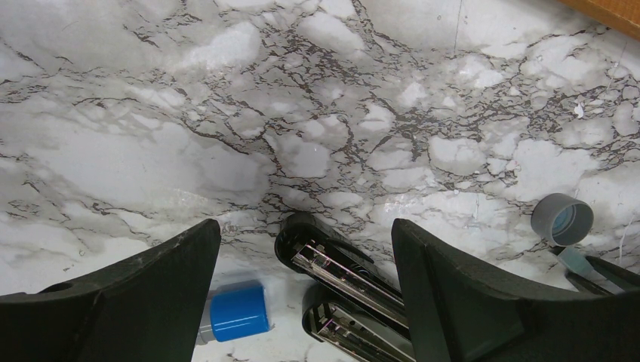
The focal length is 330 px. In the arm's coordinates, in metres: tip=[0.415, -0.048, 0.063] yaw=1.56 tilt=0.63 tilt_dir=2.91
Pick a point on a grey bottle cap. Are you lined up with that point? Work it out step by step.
Grey bottle cap: at (563, 215)
Going straight down, the gripper lands at: (297, 196)
Error right in the picture ≈ 0.182 m
Error up in the picture ≈ -0.021 m
Picture right, in the arm's axes = (cos(yaw), sin(yaw)) = (cos(1.56), sin(1.56)) = (0.011, 1.000)
Picture up, in the arm's axes = (-sin(yaw), cos(yaw)) = (-1.000, 0.011)
Move = error right × picture right + error up × picture up = 0.182 × (0.011, 1.000) + (-0.021) × (-1.000, 0.011) = (0.023, 0.182) m
Goal = tip + move = (0.415, -0.048) + (0.023, 0.182) = (0.438, 0.134) m
Distance to move = √(0.023² + 0.182²) = 0.183 m
Lined up (within 0.02 m)? 0.183 ≥ 0.02, so no
